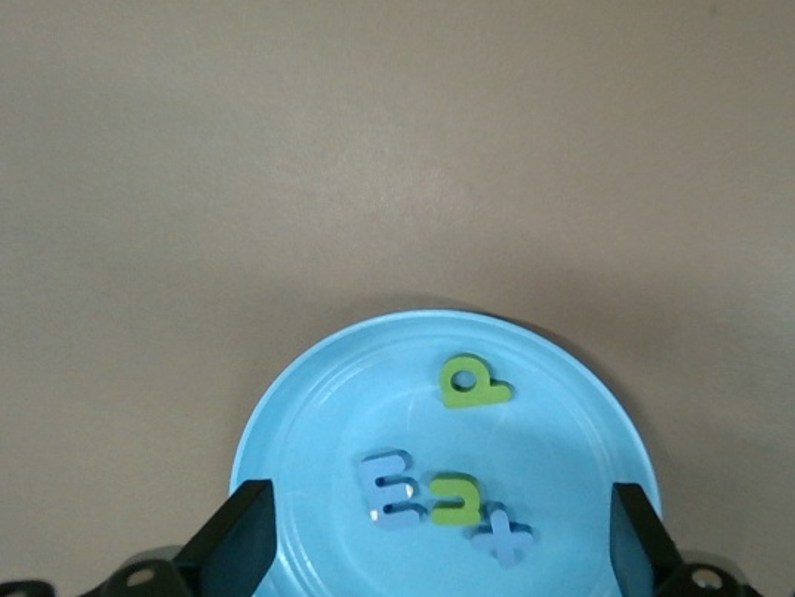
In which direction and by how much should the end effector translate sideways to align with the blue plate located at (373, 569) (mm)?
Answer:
Left by 43 millimeters.
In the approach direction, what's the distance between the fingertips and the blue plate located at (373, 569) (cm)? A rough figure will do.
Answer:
12 centimeters.
